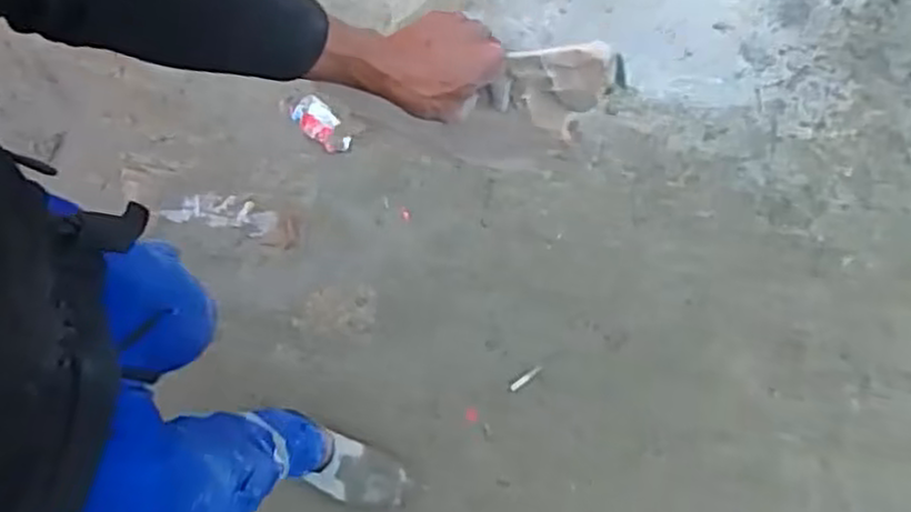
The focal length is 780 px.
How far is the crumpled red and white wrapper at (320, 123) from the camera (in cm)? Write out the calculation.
Edge pixels: (300, 98), (342, 152)
Actual size ≈ 14.2 cm
Size in pixels = √((342 − 300)² + (152 − 98)²) = 68 px
Depth = focal length × actual size / size in pixels = 780 × 14.2 / 68 = 162.9 cm
